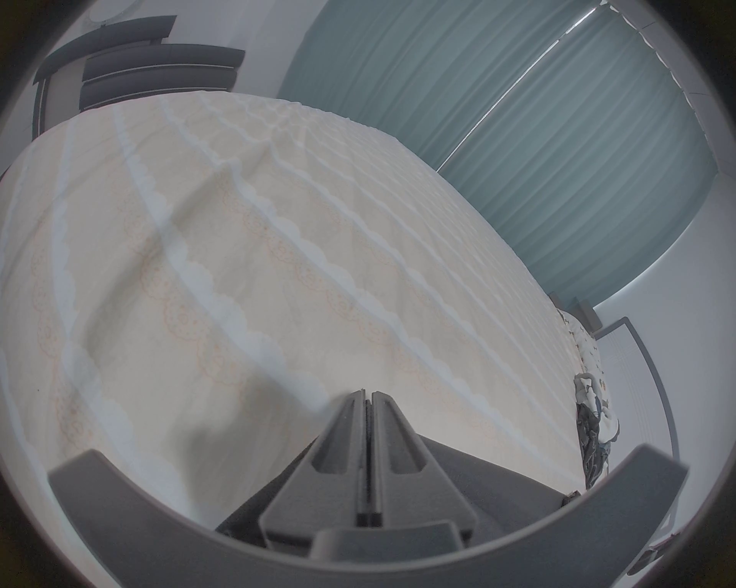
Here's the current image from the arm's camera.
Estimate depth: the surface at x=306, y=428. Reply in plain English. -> The surface at x=306, y=428 sits 0.083 m from the camera.
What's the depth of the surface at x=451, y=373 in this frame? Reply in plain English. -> The surface at x=451, y=373 lies at roughly 0.158 m from the camera.
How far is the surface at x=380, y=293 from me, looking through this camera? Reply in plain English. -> In this image, the depth of the surface at x=380, y=293 is roughly 0.163 m.
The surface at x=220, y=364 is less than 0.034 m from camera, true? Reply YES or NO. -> NO
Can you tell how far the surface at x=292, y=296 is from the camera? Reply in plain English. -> The photo places the surface at x=292, y=296 at a depth of 0.118 m.
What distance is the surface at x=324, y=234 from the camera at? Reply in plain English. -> The depth of the surface at x=324, y=234 is 0.165 m.
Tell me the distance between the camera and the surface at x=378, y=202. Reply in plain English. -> From the look of it, the surface at x=378, y=202 is 0.262 m from the camera.
